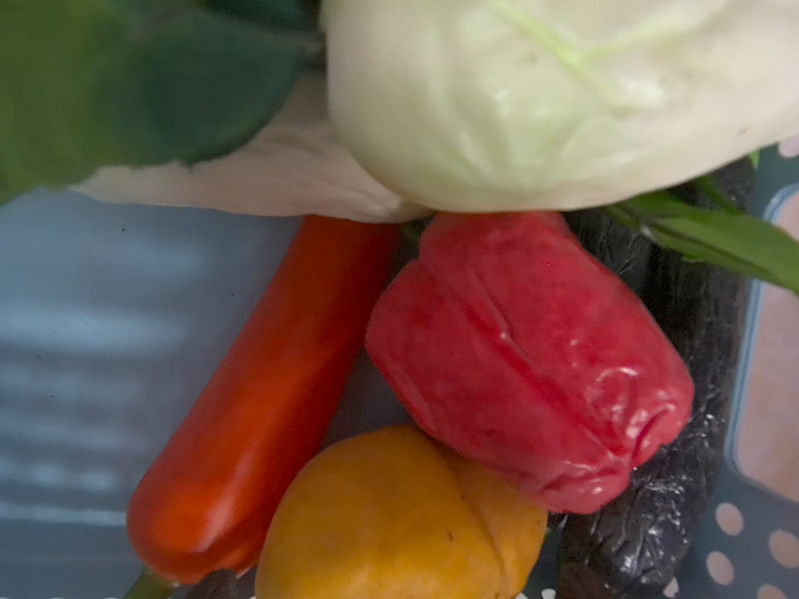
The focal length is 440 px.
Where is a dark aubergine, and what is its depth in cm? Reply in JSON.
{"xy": [664, 516], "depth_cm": 12.8}
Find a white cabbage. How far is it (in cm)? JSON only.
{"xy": [609, 71], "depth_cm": 5.6}
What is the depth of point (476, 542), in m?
0.103
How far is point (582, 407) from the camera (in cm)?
9.3
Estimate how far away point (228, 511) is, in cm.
11.7
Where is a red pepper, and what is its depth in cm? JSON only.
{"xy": [520, 359], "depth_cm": 9.3}
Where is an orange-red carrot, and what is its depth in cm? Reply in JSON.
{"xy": [253, 407], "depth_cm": 12.1}
